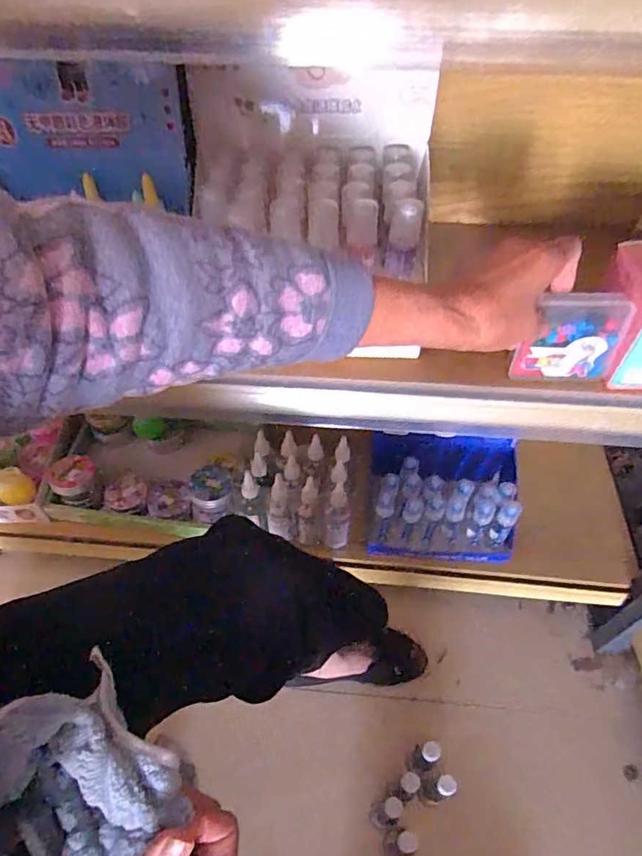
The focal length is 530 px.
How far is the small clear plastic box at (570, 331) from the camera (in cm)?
46.2
